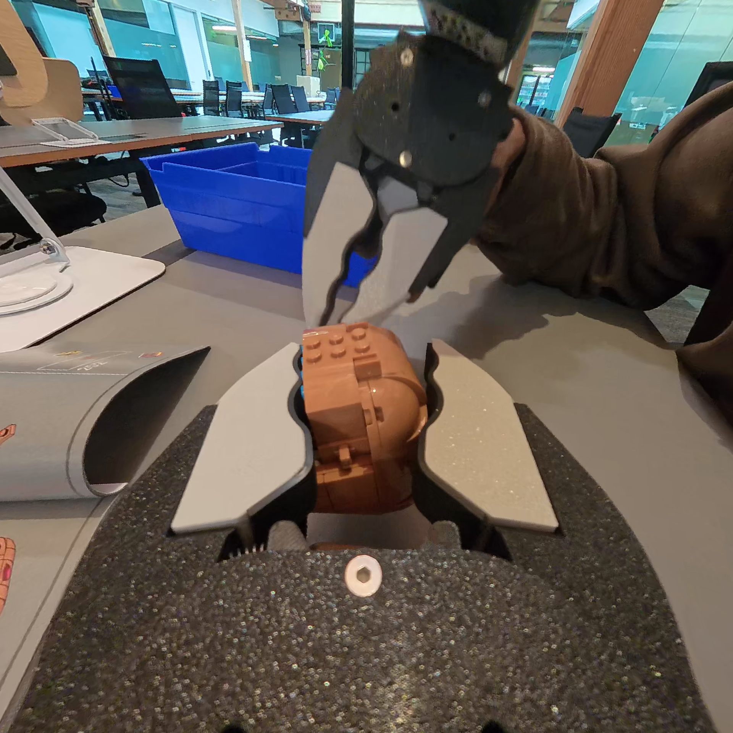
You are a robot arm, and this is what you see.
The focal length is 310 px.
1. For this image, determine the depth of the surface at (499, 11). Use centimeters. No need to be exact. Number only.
10
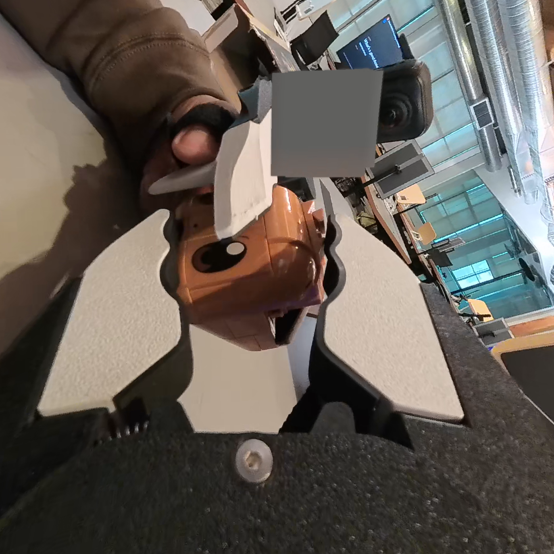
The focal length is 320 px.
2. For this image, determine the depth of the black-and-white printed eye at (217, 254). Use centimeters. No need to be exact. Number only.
12
